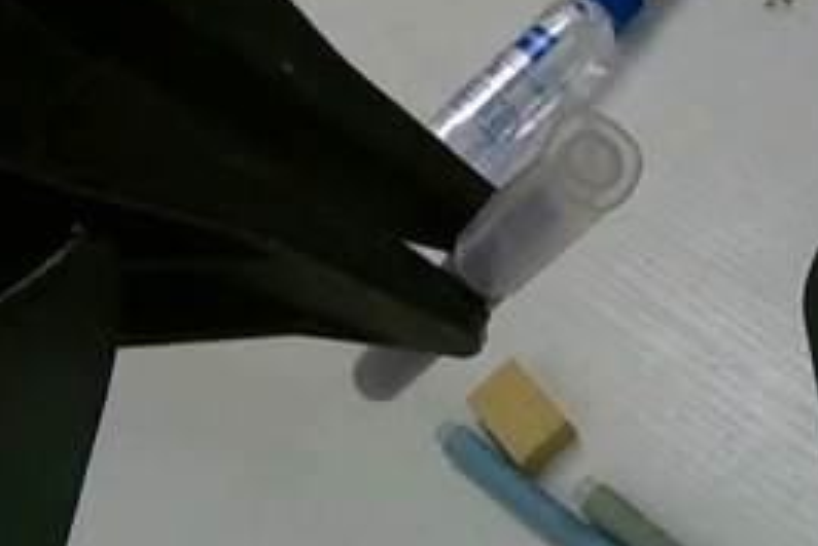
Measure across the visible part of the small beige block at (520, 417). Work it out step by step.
Real size ≈ 3.4 cm
Opposite edges: (486, 379), (553, 455)
Size in pixels = √((553 − 486)² + (455 − 379)²) = 101 px
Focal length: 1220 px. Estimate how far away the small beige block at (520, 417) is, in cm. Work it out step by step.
Distance from the camera = focal length × real size / size in pixels = 1220 × 3.4 / 101 = 41.1 cm
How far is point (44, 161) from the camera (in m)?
0.141
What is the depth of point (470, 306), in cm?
18.0
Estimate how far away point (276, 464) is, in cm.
44.1
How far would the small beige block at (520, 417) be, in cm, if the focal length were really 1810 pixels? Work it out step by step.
Distance from the camera = focal length × real size / size in pixels = 1810 × 3.4 / 101 = 60.9 cm
